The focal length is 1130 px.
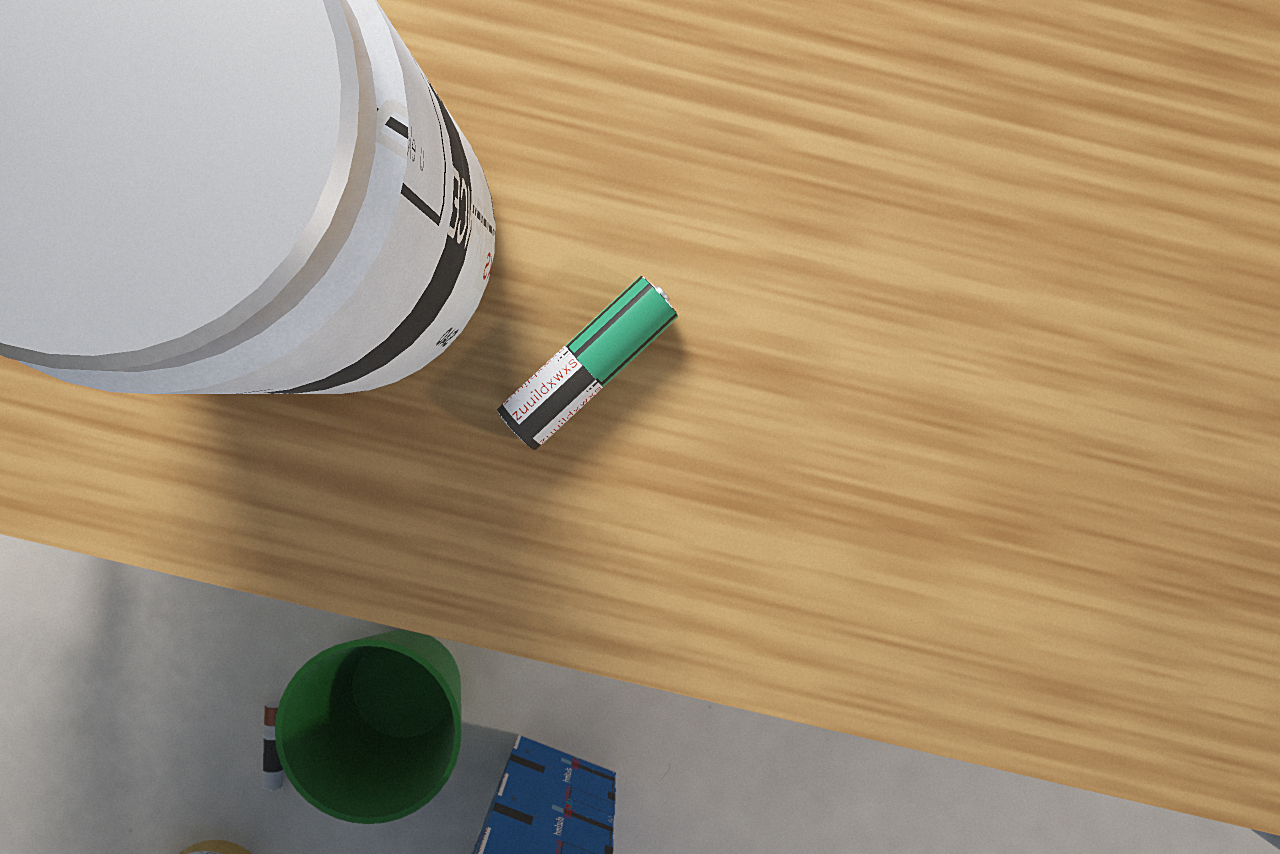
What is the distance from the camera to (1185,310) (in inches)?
11.53

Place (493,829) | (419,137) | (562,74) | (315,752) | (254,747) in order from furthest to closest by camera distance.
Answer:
(254,747) → (315,752) → (493,829) → (562,74) → (419,137)

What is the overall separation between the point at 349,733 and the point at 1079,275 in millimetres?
437

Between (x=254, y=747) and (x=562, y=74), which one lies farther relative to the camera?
(x=254, y=747)

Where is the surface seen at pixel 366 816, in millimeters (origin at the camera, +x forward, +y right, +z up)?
(522, -127, -180)

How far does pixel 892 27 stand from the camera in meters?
0.290

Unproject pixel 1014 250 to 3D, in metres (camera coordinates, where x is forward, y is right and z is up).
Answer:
(0.292, 0.097, 0.046)

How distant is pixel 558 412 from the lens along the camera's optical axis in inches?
11.01

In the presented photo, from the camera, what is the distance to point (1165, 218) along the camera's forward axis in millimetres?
292

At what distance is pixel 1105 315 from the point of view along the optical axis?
0.293 meters

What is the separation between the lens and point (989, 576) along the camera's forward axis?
0.295 meters

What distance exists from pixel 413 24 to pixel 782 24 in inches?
3.73

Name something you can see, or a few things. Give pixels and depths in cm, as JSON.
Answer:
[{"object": "cup", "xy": [372, 726], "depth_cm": 60.0}]

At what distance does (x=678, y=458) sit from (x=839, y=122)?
96 mm

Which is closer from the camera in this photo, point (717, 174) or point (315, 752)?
point (717, 174)

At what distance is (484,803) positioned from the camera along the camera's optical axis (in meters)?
0.606

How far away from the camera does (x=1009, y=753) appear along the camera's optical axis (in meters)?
0.296

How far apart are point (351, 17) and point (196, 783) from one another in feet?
1.788
